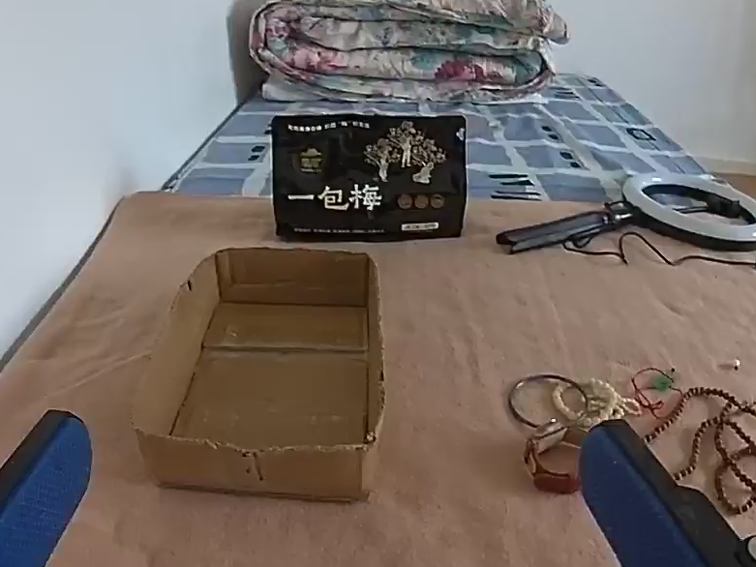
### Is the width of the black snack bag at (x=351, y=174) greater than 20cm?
No

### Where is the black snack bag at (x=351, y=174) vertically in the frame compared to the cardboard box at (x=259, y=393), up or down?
up

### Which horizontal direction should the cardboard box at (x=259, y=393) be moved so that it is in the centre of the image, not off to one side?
right

